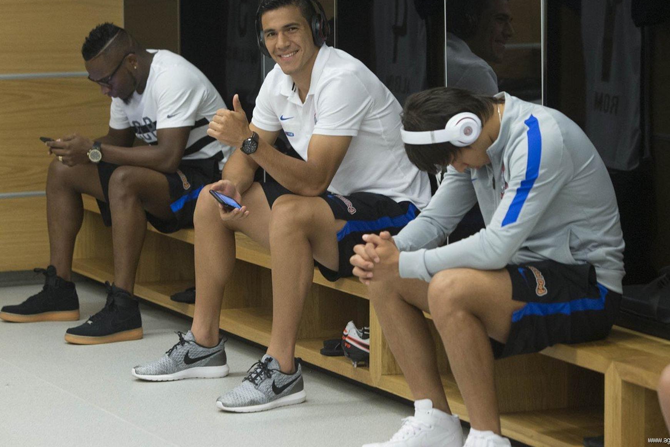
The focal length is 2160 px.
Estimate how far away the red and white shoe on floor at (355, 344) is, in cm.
592.6
